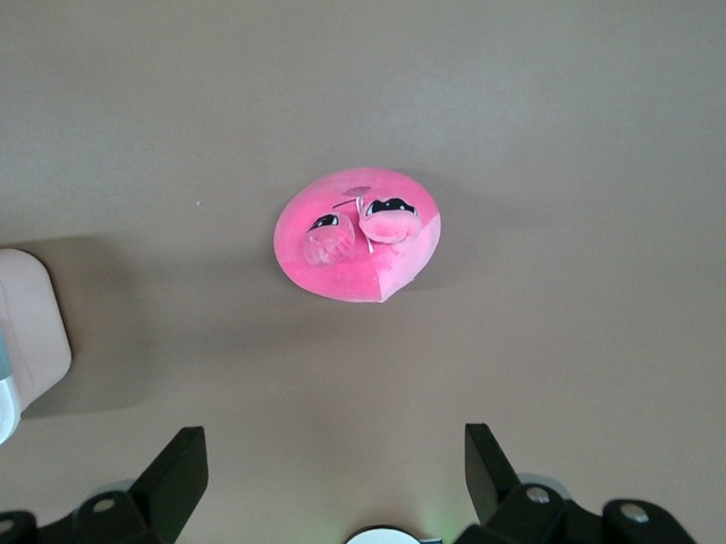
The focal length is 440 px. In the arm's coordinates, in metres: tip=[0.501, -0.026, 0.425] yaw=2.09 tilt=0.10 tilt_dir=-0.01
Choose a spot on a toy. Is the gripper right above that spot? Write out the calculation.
Toy: pixel (357, 232)
Where the gripper would land: (366, 276)
Offset right in the image ~ -0.006 m
Offset up in the image ~ 0.045 m
Image right, in the arm's axes = (cos(yaw), sin(yaw)) = (cos(2.09), sin(2.09)) = (-0.496, 0.868)
Image up, in the arm's axes = (-sin(yaw), cos(yaw)) = (-0.868, -0.496)
Move = offset right * image right + offset up * image up = -0.006 * (-0.496, 0.868) + 0.045 * (-0.868, -0.496) = (-0.036, -0.028) m
Target = tip + move = (0.501, -0.026) + (-0.036, -0.028) = (0.465, -0.054) m
Length of the move = sqrt((-0.036)**2 + (-0.028)**2) = 0.046 m
Lined up (within 0.02 m)? 0.046 >= 0.02, so no
